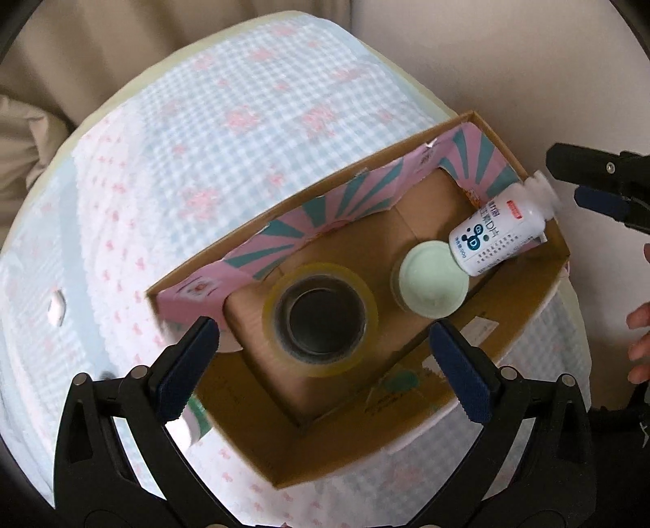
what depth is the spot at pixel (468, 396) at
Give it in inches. 2.7 inches
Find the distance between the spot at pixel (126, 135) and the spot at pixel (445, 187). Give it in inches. 21.2 inches
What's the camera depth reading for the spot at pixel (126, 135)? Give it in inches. 12.3 inches
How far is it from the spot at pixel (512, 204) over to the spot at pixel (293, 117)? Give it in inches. 11.7 inches
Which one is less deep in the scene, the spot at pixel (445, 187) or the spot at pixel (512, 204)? The spot at pixel (512, 204)
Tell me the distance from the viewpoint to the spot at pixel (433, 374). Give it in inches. 6.4 inches
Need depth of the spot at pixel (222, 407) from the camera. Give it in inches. 6.1 inches
